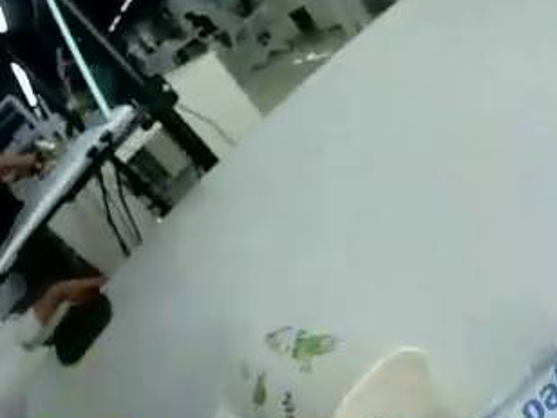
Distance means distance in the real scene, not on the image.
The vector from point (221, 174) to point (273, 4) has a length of four hundred thirty-three centimetres.
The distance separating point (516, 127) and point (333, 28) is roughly four hundred thirty-four centimetres.
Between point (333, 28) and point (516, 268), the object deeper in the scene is point (333, 28).
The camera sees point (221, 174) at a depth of fifty-one centimetres.
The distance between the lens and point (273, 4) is four hundred eleven centimetres.
